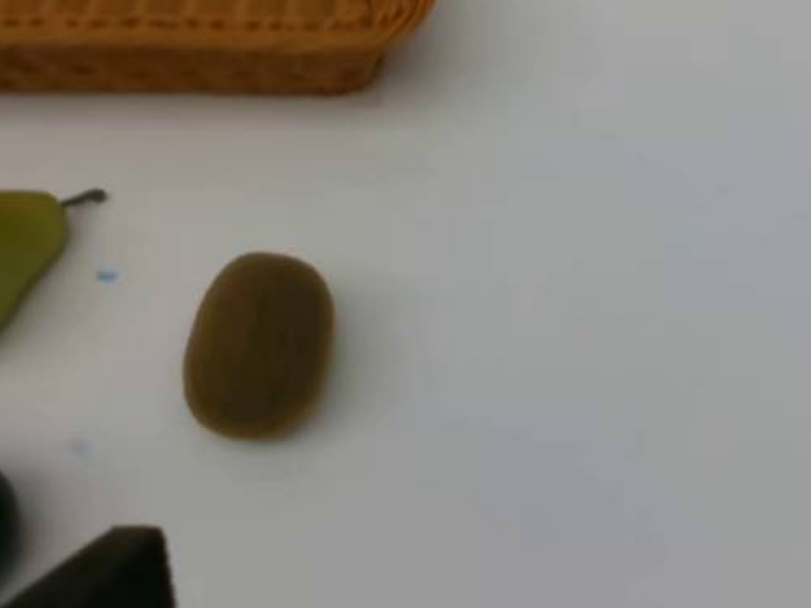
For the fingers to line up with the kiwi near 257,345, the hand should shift 4 inches left.
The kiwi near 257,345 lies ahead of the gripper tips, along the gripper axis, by 10 inches.
